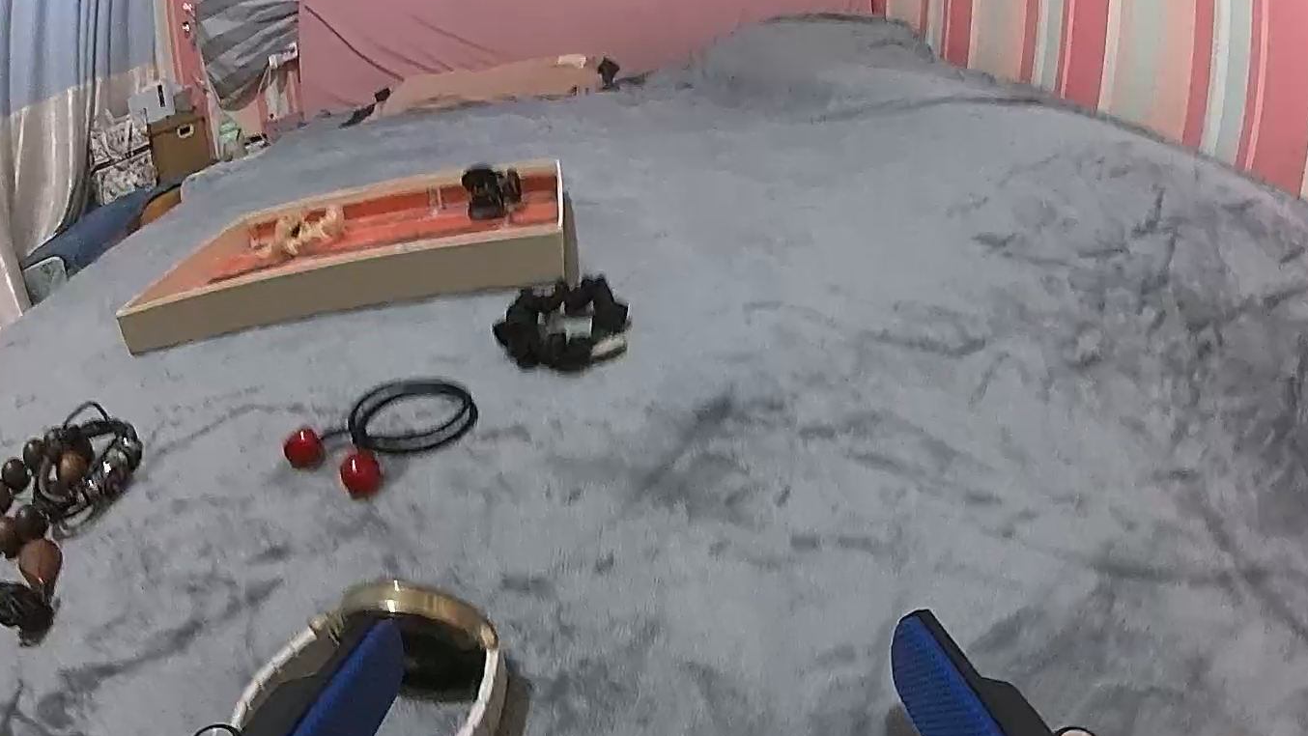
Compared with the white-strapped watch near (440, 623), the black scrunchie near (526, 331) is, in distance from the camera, farther.
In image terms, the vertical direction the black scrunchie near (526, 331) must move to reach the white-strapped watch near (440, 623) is down.
